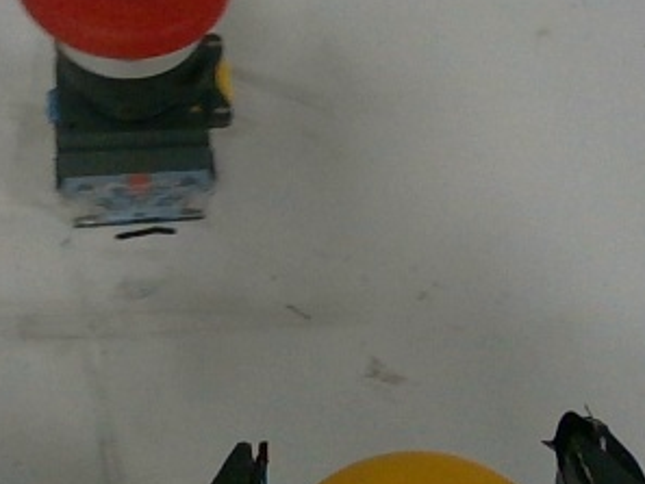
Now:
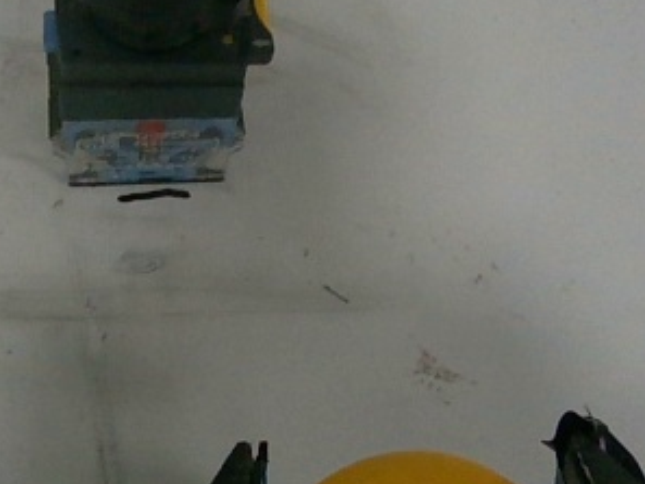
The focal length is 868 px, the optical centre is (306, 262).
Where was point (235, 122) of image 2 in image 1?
[207, 172]
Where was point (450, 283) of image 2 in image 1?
[398, 299]
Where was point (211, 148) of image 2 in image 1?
[190, 193]
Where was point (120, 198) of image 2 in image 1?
[117, 236]
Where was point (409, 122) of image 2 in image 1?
[365, 162]
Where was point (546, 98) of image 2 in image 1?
[488, 135]
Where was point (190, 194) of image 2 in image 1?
[175, 230]
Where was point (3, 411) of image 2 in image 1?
[23, 414]
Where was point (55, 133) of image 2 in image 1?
[60, 186]
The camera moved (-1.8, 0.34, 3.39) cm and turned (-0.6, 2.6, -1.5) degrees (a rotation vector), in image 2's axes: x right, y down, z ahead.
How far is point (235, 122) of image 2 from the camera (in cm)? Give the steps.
In image 1: (207, 172)
Lens distortion: small
Corrected for the turn = (207, 172) rotated by (0.6, -2.6, 1.5) degrees = (169, 159)
Shift in x = 169 - 235 = -66 px
Pixels from centre = 169 - 306 = -137 px
Depth = (focal length * move right - pixels from centre * move ahead) / shift = (868 * (-1.8) - (-137) * 3.39) / (-66) = (-1562.4 - (-464.43)) / (-66) = -1097.97 / (-66) = 16.6 cm
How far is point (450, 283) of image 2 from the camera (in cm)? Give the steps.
In image 1: (398, 299)
Lens distortion: small
Corrected for the turn = (398, 299) rotated by (0.6, -2.6, 1.5) degrees = (357, 292)
Shift in x = 357 - 450 = -93 px
Pixels from centre = 357 - 306 = 51 px
Depth = (focal length * move right - pixels from centre * move ahead) / shift = (868 * (-1.8) - 51 * 3.39) / (-93) = (-1562.4 - 172.89) / (-93) = -1735.29 / (-93) = 18.7 cm
